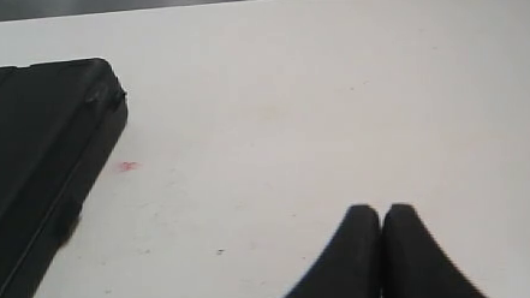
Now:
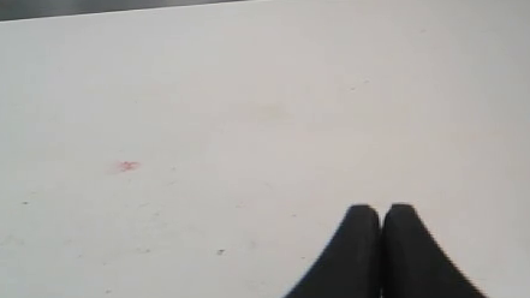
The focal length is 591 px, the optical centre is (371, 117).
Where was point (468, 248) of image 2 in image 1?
[466, 248]
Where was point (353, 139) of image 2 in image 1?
[352, 140]
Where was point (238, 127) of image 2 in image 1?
[237, 128]
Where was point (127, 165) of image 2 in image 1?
[127, 165]
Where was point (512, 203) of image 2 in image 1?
[510, 203]
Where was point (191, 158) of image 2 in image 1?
[190, 158]
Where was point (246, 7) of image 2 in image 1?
[245, 7]
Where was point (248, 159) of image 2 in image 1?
[247, 159]
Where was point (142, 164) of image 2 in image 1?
[141, 164]
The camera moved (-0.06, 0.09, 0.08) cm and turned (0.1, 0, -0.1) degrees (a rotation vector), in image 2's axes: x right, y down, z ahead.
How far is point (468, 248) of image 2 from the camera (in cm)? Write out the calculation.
Same point in image 1: (466, 248)
Lens distortion: small
Corrected for the turn = (466, 248) rotated by (-0.1, 0, 0.1) degrees = (466, 249)
Parallax in x = 466 - 468 = -2 px, too small to triangulate
Depth by eye ≈ 35.3 cm
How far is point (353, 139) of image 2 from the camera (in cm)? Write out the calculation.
Same point in image 1: (352, 140)
Lens distortion: small
Corrected for the turn = (352, 140) rotated by (-0.1, 0, 0.1) degrees = (352, 141)
Parallax in y = 141 - 139 = 2 px, too small to triangulate
Depth by eye ≈ 44.6 cm
